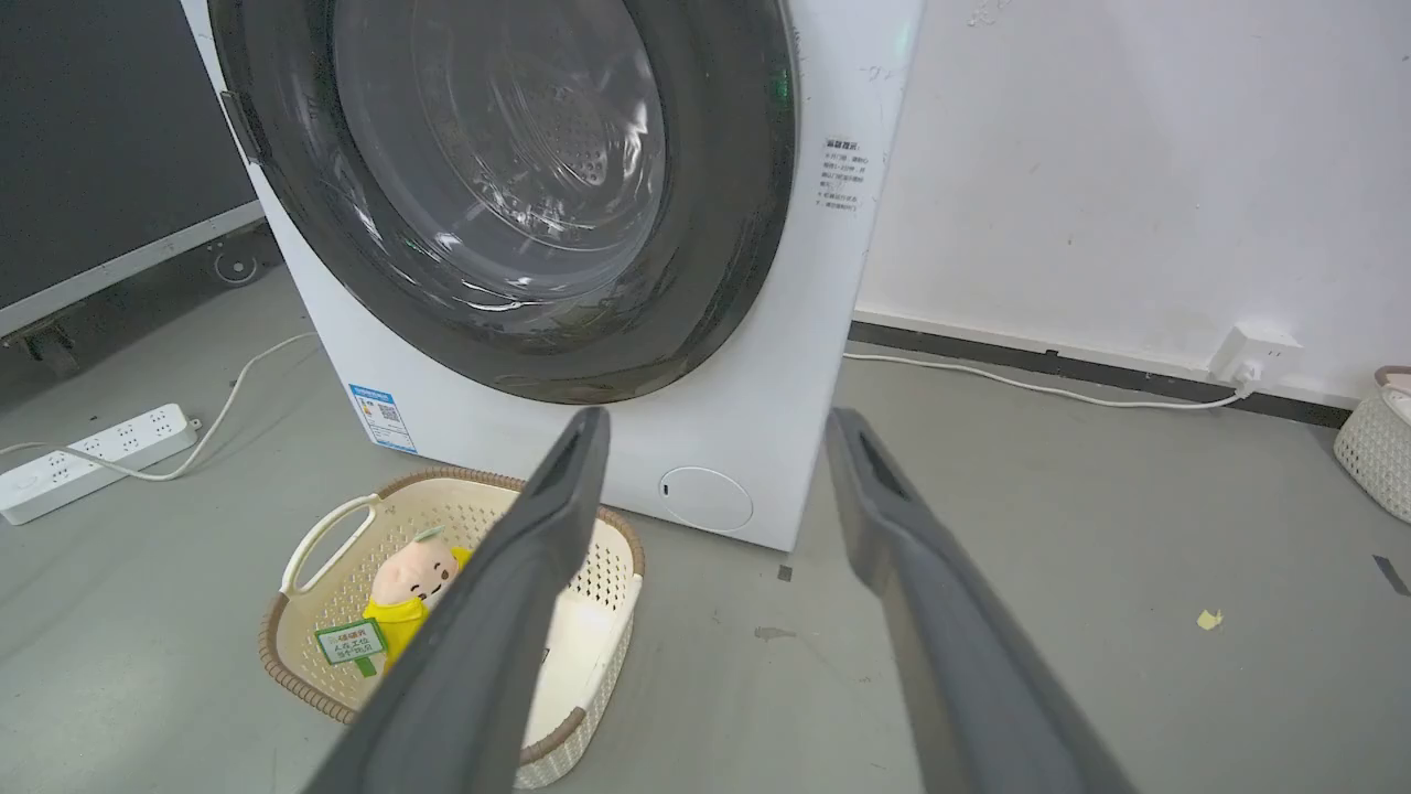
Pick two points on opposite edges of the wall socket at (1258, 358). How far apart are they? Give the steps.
Real size ≈ 11.5 cm
Opposite edges: (1219, 348), (1294, 368)
Size in the image = √((1294 - 1219)² + (368 - 348)²) = 78 px
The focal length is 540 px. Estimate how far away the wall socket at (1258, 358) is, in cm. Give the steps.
Distance = focal length × real size / size in the image = 540 × 11.5 / 78 = 79.6 cm
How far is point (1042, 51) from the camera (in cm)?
70.1
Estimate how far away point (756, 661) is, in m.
0.58
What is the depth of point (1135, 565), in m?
0.68
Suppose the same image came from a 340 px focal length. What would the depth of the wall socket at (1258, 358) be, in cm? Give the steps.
Distance = focal length × real size / size in the image = 340 × 11.5 / 78 = 50.1 cm
